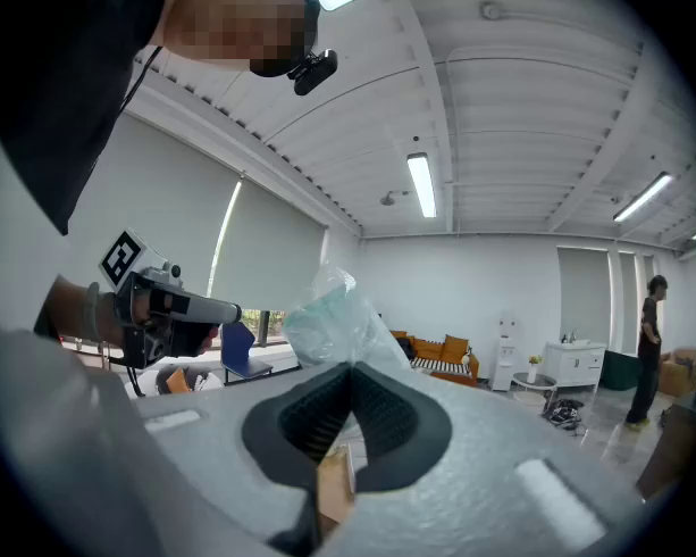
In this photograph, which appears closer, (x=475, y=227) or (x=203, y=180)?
(x=203, y=180)

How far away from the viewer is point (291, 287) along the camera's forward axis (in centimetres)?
265.0

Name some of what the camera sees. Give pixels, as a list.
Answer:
- bandages (334, 314)

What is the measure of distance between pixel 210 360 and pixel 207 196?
1.819m

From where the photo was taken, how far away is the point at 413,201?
2.620 metres

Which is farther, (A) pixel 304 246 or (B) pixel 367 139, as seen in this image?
(A) pixel 304 246

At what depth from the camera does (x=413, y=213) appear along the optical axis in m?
2.957

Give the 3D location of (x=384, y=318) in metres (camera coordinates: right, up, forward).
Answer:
(0.767, -0.853, 3.521)

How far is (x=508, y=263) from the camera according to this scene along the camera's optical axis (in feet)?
8.149

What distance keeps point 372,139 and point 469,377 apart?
10.963ft

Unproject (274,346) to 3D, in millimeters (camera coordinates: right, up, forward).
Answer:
(-1131, -1034, 2414)

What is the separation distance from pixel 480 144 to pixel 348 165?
1628 millimetres

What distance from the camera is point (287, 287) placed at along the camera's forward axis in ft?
8.514

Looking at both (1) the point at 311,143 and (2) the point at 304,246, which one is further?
(2) the point at 304,246

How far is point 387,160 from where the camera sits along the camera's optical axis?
1.861m

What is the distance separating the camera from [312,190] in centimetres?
252.7

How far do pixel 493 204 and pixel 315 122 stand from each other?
2.814 meters

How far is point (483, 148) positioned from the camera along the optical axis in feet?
4.282
